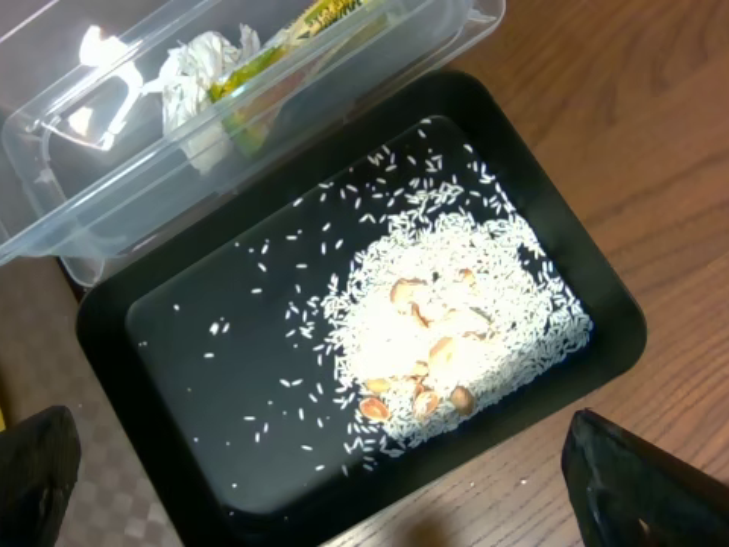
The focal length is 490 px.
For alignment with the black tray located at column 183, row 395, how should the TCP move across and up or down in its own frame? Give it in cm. It's 8.5 centimeters left and 13.1 centimeters down in the gripper's frame.
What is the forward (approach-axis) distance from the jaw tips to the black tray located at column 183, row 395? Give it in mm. Around 180 millimeters to go.
